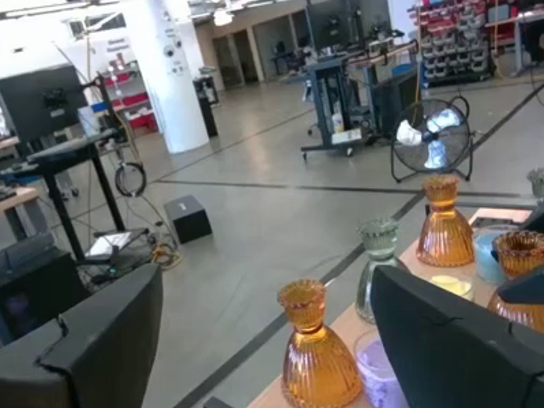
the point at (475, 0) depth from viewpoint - 4.54 meters
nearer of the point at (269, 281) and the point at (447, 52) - The point at (269, 281)
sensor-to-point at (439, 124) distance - 3.52 meters
